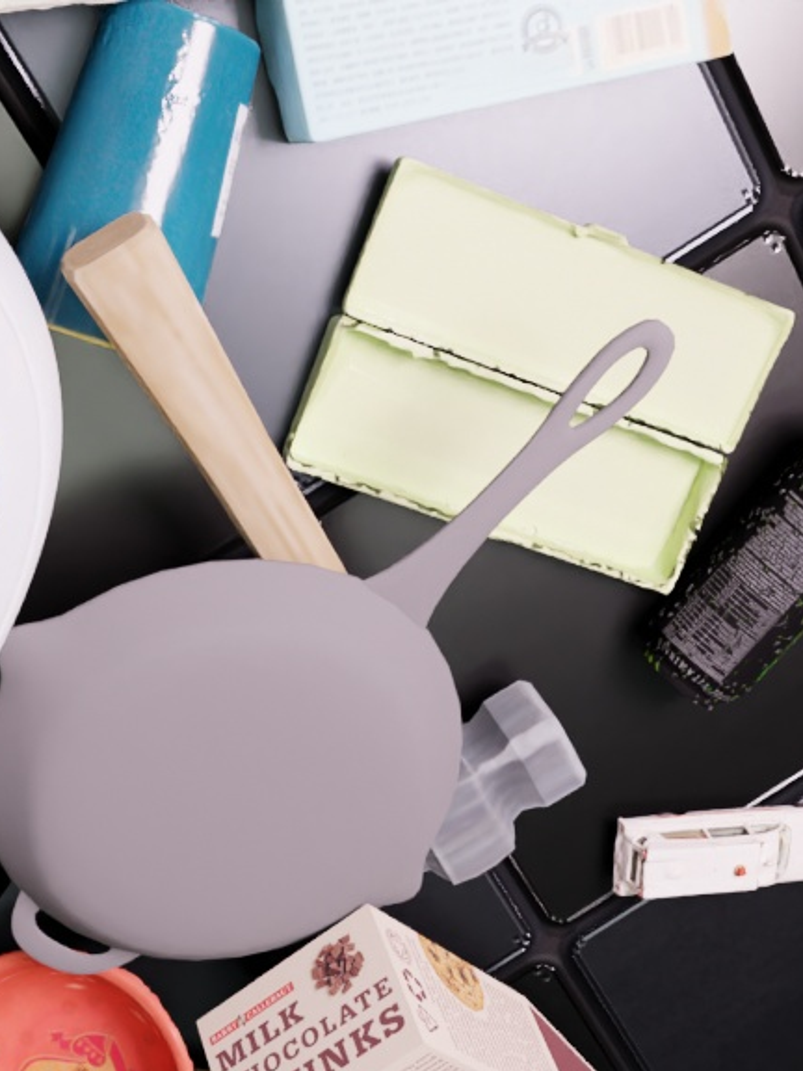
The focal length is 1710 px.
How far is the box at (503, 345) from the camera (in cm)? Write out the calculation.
Edges: (339, 309), (732, 454)
Actual size ≈ 17.5 cm
Apparent size = √((732 - 339)² + (454 - 309)²) = 419 px
Distance from the camera = focal length × actual size / apparent size = 1710 × 17.5 / 419 = 71.4 cm
